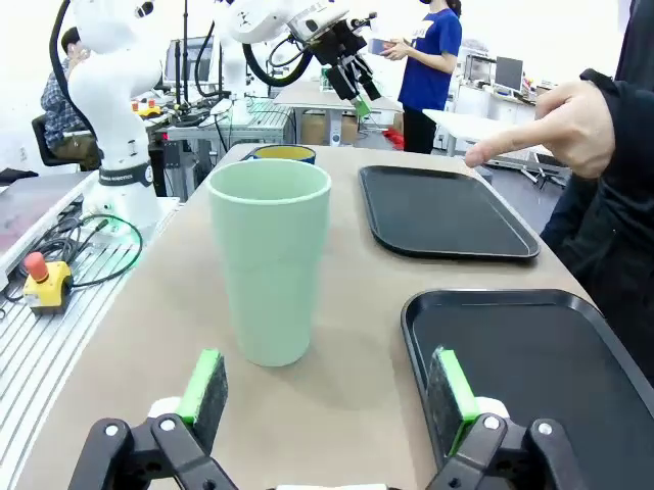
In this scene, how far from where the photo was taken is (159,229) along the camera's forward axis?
759mm

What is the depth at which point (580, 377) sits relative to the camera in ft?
0.964

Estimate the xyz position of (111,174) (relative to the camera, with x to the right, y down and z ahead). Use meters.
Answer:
(-0.454, -0.166, 0.666)

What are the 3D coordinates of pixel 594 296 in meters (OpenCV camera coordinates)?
(0.434, 0.071, 0.488)

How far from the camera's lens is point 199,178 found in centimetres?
212.3

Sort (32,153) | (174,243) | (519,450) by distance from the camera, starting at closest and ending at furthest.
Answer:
(519,450), (174,243), (32,153)

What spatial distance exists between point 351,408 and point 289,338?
2.99 inches

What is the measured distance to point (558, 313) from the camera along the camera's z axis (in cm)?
37.8

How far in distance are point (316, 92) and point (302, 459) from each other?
199.7cm

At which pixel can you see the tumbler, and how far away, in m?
(271, 260), 0.242 m

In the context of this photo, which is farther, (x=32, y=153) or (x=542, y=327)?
(x=32, y=153)

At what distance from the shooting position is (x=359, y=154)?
2.838 feet

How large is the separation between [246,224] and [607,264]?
1.812ft

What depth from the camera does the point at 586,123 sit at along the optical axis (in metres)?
0.238

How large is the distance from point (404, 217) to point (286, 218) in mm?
372

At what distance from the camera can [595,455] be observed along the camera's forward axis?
21.5 centimetres

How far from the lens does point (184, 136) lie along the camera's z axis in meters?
1.683

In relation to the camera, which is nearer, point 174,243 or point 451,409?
point 451,409
